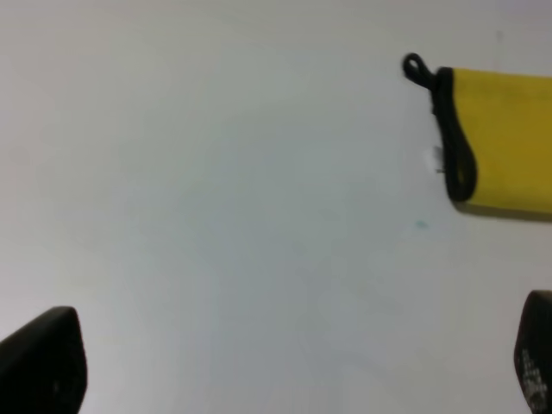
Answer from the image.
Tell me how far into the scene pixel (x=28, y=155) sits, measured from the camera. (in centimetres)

40.8cm or so.

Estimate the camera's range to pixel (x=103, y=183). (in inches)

Somewhere near 15.9in.

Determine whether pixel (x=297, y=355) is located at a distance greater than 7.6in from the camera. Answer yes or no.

yes

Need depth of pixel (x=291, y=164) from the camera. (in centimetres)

The depth is 43.0cm.

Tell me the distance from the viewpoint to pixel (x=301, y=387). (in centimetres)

The depth is 34.5cm.

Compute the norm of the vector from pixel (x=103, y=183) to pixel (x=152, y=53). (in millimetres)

Estimated: 139mm.

